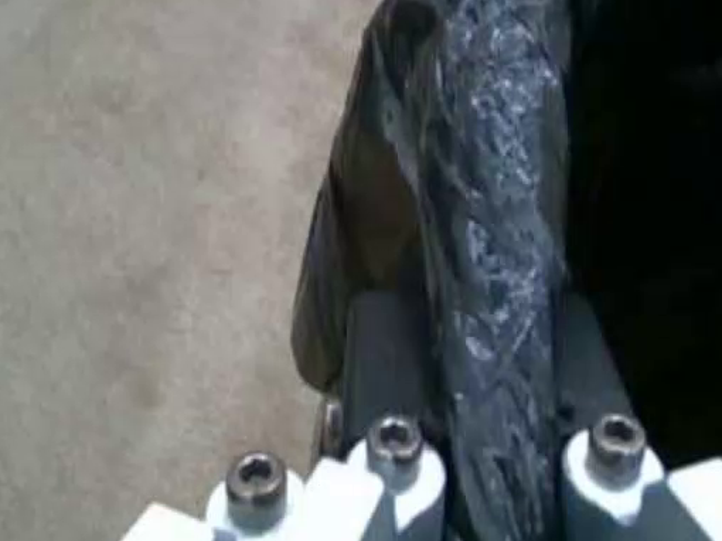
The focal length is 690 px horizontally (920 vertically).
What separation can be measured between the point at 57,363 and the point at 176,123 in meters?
0.238

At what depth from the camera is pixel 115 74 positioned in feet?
2.281

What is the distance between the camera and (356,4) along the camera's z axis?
93.2cm

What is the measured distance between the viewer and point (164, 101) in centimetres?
70.0

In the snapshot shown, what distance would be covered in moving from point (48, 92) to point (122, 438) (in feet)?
0.926

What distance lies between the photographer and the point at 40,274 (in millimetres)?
550

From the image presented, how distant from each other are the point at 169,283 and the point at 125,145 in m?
0.127

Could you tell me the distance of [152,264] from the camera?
593 millimetres

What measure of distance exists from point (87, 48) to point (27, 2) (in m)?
0.068

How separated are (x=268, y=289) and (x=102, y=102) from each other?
21.3cm

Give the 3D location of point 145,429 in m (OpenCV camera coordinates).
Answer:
(-0.155, 0.087, 0.514)

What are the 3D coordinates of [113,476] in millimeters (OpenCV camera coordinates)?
(-169, 107, 489)

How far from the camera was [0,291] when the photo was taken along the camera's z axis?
1.739ft

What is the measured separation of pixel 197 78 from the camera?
73.6cm

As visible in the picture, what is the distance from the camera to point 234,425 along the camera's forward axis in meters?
0.540

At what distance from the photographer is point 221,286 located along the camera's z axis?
1.990 ft

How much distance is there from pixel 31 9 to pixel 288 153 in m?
0.271

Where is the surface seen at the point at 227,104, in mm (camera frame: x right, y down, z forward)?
(-136, -130, 733)
